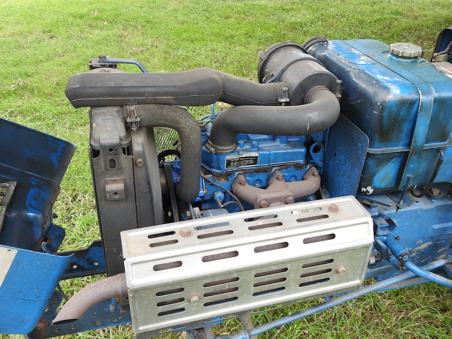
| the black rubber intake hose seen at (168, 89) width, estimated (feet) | 0.2 |
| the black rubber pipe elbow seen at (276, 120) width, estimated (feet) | 0.2 |
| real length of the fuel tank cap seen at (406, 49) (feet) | 0.3 |
